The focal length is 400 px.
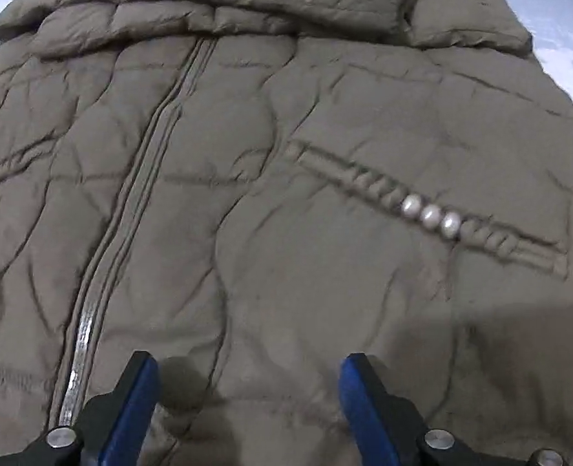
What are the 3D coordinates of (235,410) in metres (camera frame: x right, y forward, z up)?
(-0.016, 0.123, -0.059)

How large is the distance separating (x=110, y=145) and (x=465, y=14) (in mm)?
265

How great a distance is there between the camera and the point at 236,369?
13.0cm

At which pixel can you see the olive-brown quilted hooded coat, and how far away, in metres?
(255, 198), 0.165 metres

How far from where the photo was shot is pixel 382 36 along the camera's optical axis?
23.2cm

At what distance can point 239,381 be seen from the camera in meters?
0.128

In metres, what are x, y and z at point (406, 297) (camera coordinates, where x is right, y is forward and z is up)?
(0.045, 0.143, -0.024)

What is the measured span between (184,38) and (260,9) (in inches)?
2.10

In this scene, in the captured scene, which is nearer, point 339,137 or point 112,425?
point 112,425

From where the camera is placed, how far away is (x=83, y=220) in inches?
6.20

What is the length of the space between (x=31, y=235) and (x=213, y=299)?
0.092 m

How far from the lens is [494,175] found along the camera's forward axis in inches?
6.72

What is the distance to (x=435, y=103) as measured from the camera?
0.203 meters

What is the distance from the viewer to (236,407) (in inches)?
4.87

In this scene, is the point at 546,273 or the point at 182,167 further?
the point at 182,167

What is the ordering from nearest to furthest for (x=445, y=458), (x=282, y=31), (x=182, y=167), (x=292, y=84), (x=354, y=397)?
(x=445, y=458), (x=354, y=397), (x=182, y=167), (x=292, y=84), (x=282, y=31)

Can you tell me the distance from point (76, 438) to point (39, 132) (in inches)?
7.29

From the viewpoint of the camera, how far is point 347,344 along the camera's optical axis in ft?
0.437
